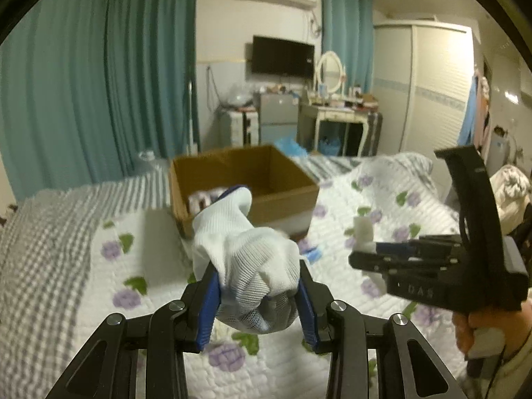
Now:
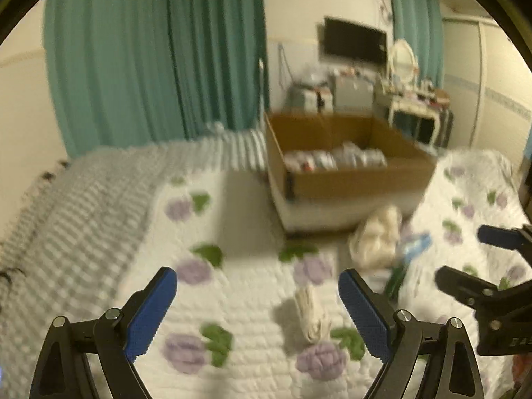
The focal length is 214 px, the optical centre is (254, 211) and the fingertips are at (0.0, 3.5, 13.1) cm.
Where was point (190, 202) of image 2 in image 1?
[118, 242]
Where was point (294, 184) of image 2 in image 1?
[183, 227]
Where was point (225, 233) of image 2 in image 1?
[146, 266]
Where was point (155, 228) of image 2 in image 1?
[94, 267]
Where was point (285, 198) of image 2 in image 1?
[180, 239]
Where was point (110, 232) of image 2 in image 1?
[61, 272]
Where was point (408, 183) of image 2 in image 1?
[293, 208]
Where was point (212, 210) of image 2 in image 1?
[136, 248]
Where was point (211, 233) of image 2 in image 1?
[136, 267]
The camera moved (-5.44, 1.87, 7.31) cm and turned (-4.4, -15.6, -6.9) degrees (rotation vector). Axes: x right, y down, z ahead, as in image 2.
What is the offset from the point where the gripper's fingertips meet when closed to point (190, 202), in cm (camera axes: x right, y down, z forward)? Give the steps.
In image 1: (118, 242)
Lens distortion: too large to triangulate
Estimated depth ≈ 31.4 cm
Right of the camera ≈ -9.7 cm
Down from the camera ≈ -1.4 cm
Offset = (right, down, depth) - fingertips = (-9.7, -1.4, 31.4) - (0.0, 3.5, 13.1) = (-9.7, -4.9, 18.3) cm
Would the fingertips close on that exact spot? no
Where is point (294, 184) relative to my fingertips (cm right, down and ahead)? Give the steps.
In image 1: (183, 227)
Lens distortion: too large to triangulate
Estimated depth ≈ 20.1 cm
Right of the camera = (x - centre x) · depth / focal length = (294 - 254) · 20.1 / 214 = 3.8 cm
Down from the camera = (y - centre y) · depth / focal length = (184 - 211) · 20.1 / 214 = -2.5 cm
Offset = (right, down, depth) - fingertips = (3.8, -2.5, 20.1) - (0.0, 3.5, 13.1) = (3.8, -6.0, 7.0) cm
Would the fingertips close on that exact spot? no
